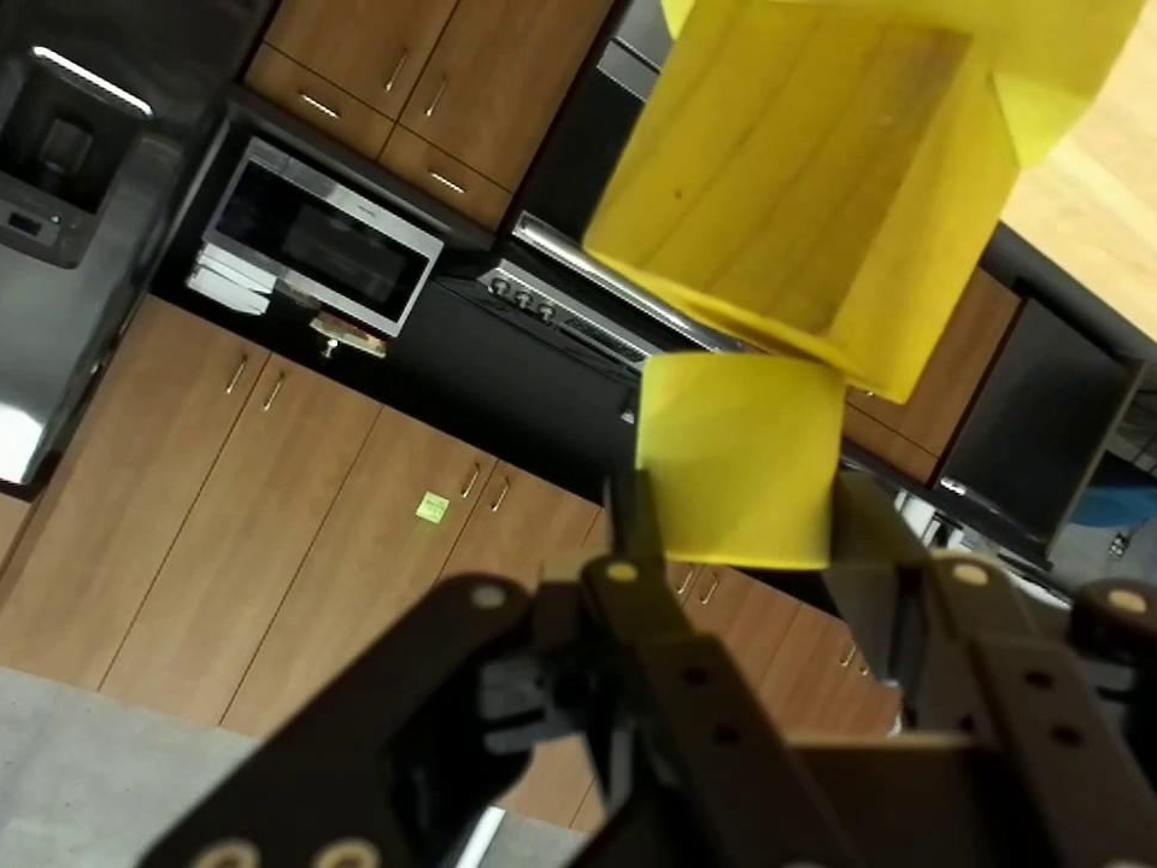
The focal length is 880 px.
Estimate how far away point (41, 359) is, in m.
1.932
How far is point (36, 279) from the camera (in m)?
1.884
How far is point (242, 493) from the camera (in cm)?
249.2
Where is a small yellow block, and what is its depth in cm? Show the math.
Position in the image: (741, 464)
Opposite edges: (728, 565), (746, 353)
Size in the image = sqrt((746 - 728)**2 + (565 - 353)**2) = 213 px
Real size ~ 3.8 cm
Depth = focal length * real size / size in the image = 880 * 3.8 / 213 = 15.7 cm
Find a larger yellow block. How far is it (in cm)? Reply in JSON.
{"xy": [777, 170], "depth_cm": 14.0}
